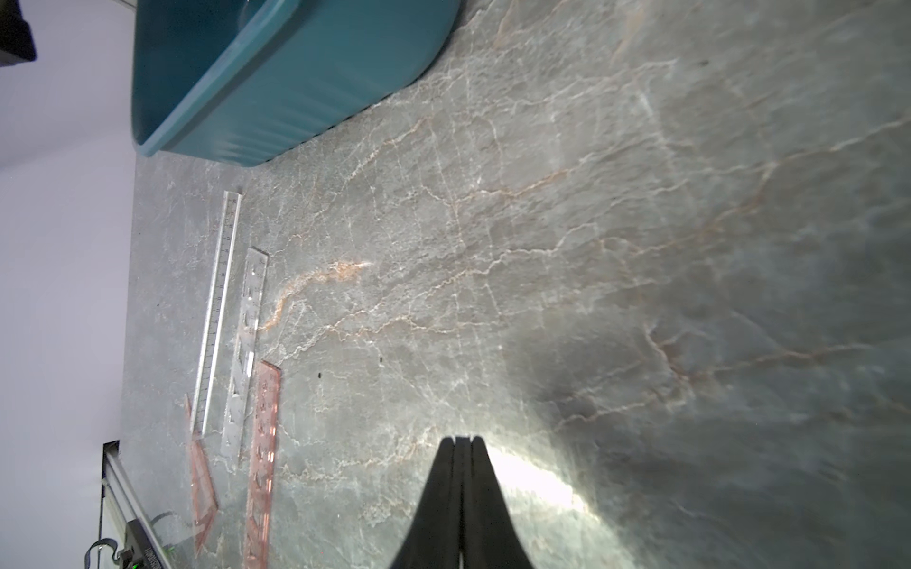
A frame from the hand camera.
> If I poke the stencil ruler at (232, 198) on its left side, will it slide toward the centre of the photo?
Yes
> One statement says the stencil ruler at (232, 198) is right of the image centre; another says it is left. Which should be accepted, the second or the first?
The second
